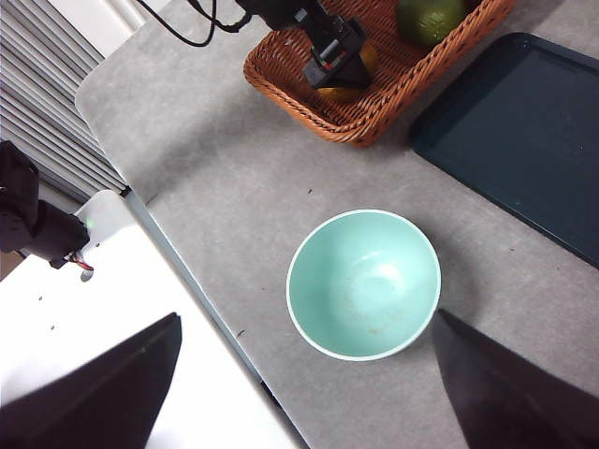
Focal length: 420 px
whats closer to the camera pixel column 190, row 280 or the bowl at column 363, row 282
The bowl at column 363, row 282

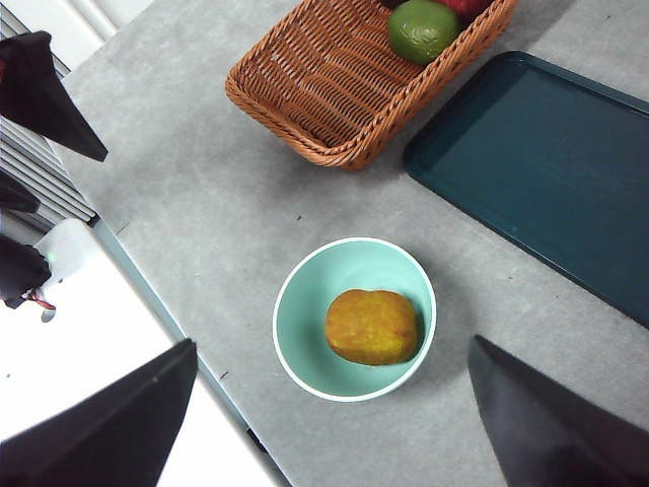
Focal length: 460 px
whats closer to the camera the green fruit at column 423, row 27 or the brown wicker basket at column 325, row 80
The green fruit

